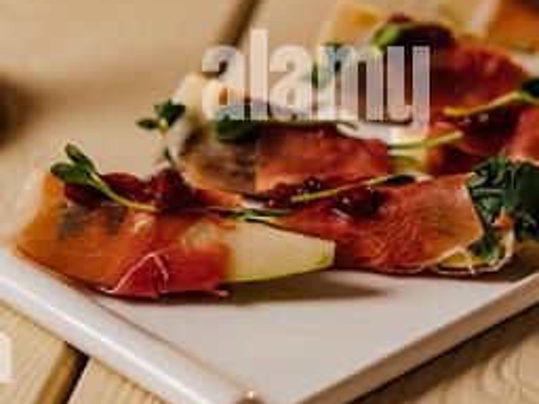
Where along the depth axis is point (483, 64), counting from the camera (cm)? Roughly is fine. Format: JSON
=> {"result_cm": 80}
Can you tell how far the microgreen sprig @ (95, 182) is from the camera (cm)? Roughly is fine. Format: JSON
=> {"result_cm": 72}
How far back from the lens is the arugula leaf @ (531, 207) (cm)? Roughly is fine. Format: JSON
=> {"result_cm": 71}
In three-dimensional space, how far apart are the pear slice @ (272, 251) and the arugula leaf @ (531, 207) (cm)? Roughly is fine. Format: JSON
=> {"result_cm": 7}
